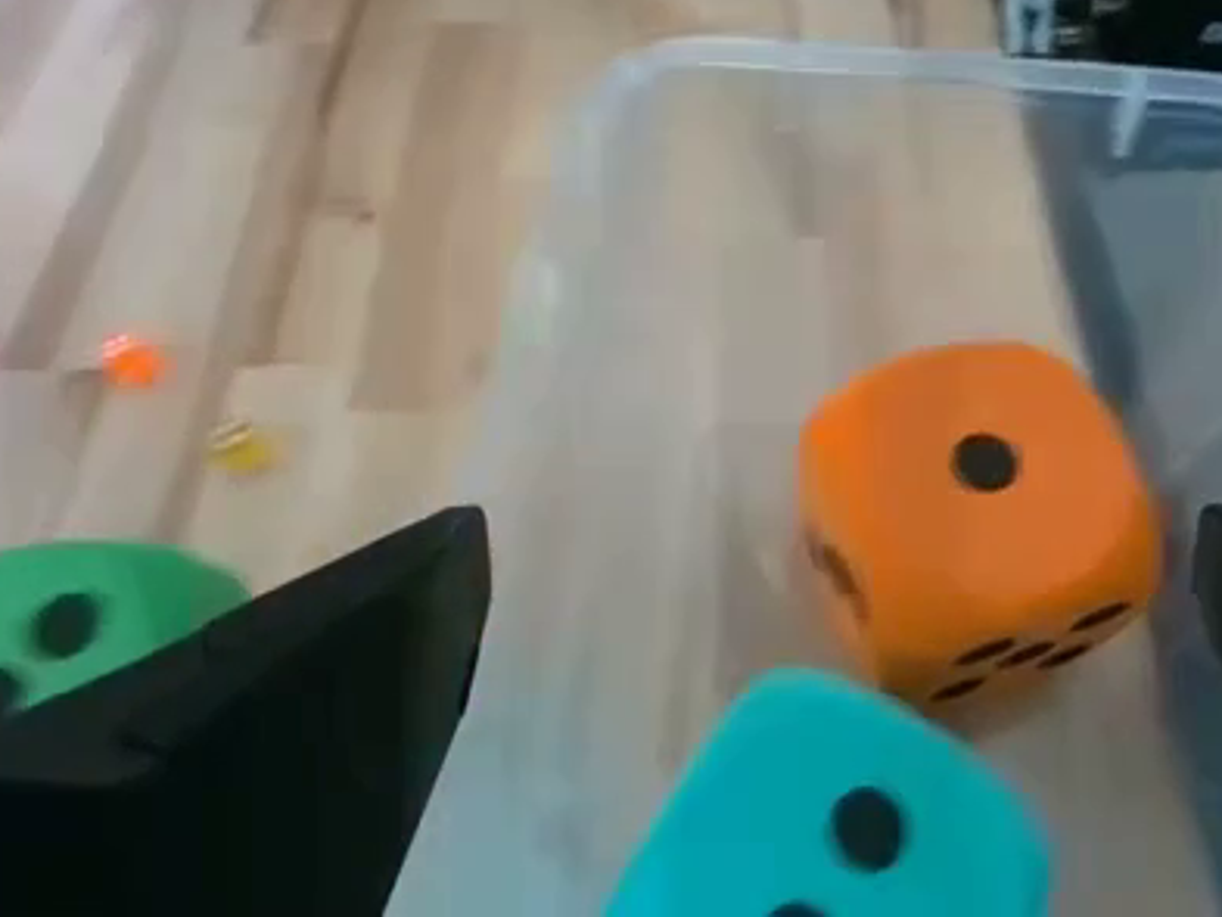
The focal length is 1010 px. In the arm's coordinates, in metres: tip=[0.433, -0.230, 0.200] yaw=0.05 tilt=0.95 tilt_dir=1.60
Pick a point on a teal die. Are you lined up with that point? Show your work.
Teal die: at (825, 809)
Going straight down, the gripper lands at: (787, 791)
Gap right in the picture ~ 0.009 m
Gap up in the picture ~ -0.003 m
Picture right, in the arm's axes = (cos(yaw), sin(yaw)) = (cos(0.05), sin(0.05)) = (0.999, 0.050)
Picture up, in the arm's axes = (-sin(yaw), cos(yaw)) = (-0.050, 0.999)
Move = gap right * picture right + gap up * picture up = 0.009 * (0.999, 0.050) + (-0.003) * (-0.050, 0.999) = (0.009, -0.003) m
Target = tip + move = (0.433, -0.230) + (0.009, -0.003) = (0.442, -0.233) m
Distance to move = sqrt(0.009**2 + (-0.003)**2) = 0.009 m
Lined up (within 0.02 m)? 0.009 < 0.02, so yes
